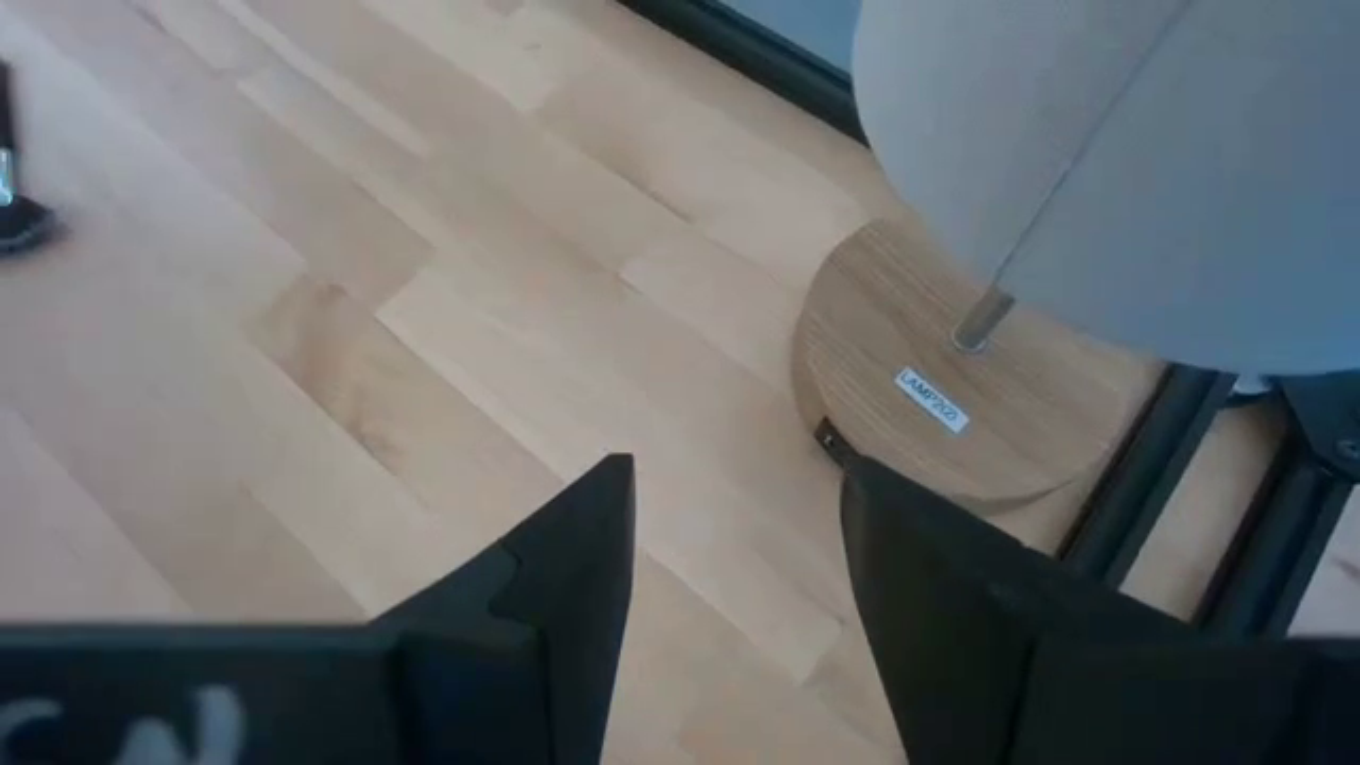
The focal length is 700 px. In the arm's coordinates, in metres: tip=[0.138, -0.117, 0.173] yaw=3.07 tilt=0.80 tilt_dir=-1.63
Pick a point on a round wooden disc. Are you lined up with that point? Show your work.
Round wooden disc: pixel (1046, 389)
Spot straight below the gripper: (714, 627)
Gap right in the picture: about 0.138 m
Gap up in the picture: about 0.088 m
Picture right, in the arm's axes = (cos(yaw), sin(yaw)) = (cos(3.07), sin(3.07)) = (-0.997, 0.072)
Picture up, in the arm's axes = (-sin(yaw), cos(yaw)) = (-0.072, -0.997)
Move = gap right * picture right + gap up * picture up = 0.138 * (-0.997, 0.072) + 0.088 * (-0.072, -0.997) = (-0.144, -0.078) m
New position = tip + move = (0.138, -0.117) + (-0.144, -0.078) = (-0.006, -0.195) m
Length of the move = sqrt((-0.144)^2 + (-0.078)^2) = 0.164 m
Lined up (within 0.02 m)? 0.164 >= 0.02, so no
